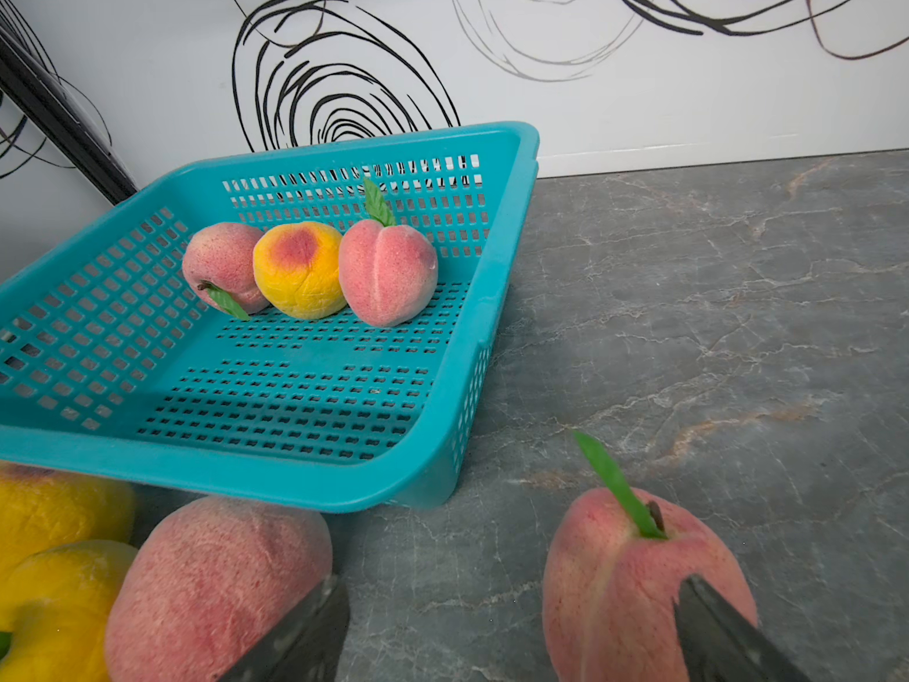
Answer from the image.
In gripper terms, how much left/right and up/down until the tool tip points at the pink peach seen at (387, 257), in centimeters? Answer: Left 9.0 cm, then up 1.0 cm
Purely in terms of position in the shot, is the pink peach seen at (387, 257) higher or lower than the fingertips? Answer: Higher
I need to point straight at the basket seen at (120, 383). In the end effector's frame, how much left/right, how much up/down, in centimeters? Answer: Left 30.8 cm, then down 8.1 cm
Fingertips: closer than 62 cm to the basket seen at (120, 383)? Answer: Yes
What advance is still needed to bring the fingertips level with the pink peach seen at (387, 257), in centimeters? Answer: 20.3 cm
